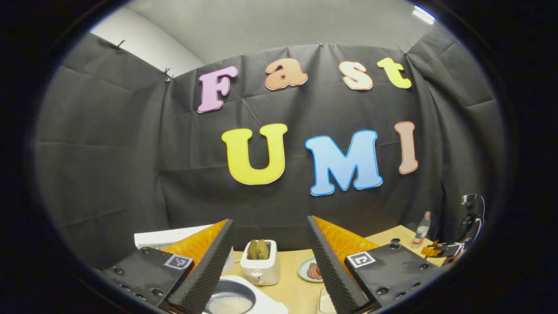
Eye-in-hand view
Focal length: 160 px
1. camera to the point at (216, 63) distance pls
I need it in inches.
36.5 in.
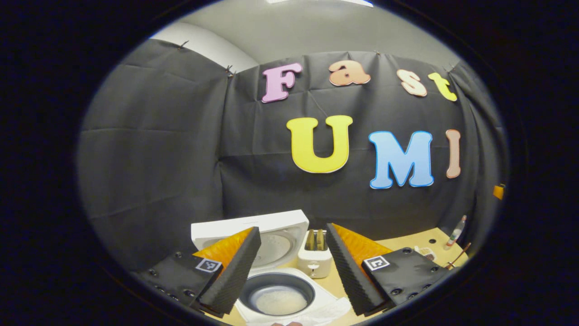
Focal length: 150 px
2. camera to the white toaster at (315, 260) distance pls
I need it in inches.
16.1 in.
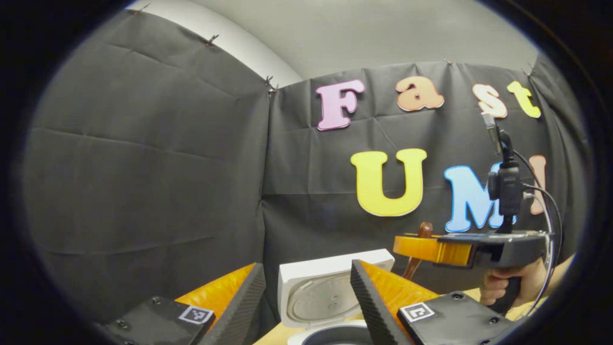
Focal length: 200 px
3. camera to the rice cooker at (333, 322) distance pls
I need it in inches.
15.3 in.
